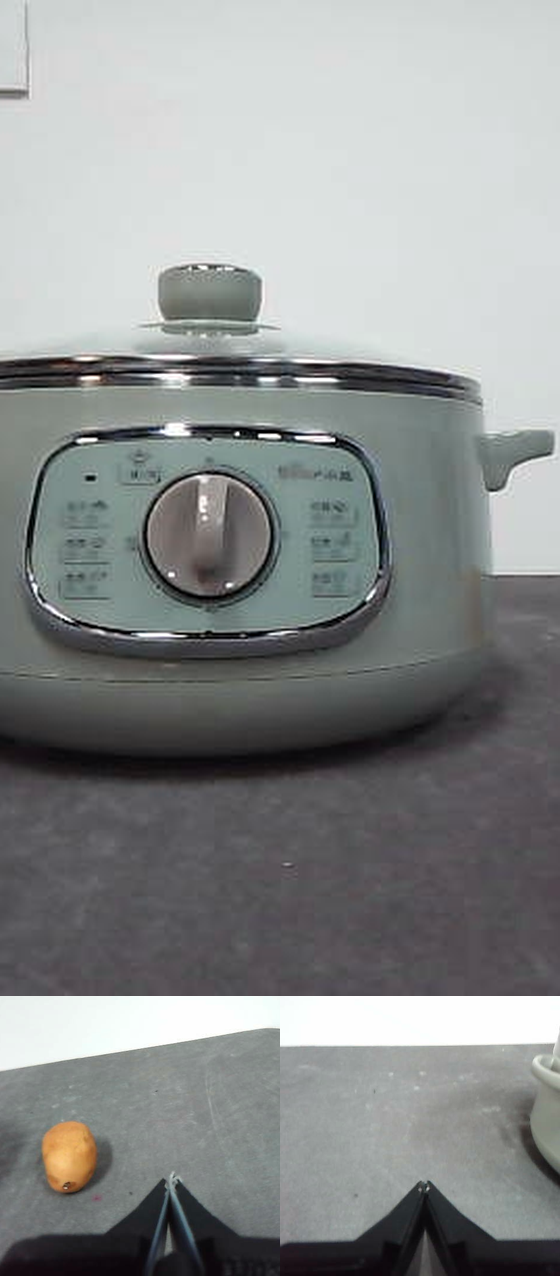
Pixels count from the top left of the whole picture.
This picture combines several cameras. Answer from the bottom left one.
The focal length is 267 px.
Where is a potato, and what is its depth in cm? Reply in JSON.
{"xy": [69, 1156], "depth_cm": 28.2}
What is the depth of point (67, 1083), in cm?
57.9
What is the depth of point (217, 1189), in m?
0.282
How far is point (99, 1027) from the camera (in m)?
0.679
